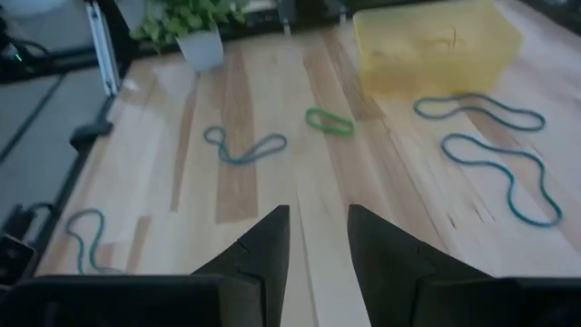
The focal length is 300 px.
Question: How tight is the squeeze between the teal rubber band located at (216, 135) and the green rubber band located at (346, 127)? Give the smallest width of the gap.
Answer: 39 mm

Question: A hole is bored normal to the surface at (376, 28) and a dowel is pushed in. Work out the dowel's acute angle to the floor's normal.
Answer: 83 deg

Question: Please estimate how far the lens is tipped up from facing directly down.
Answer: 41 deg

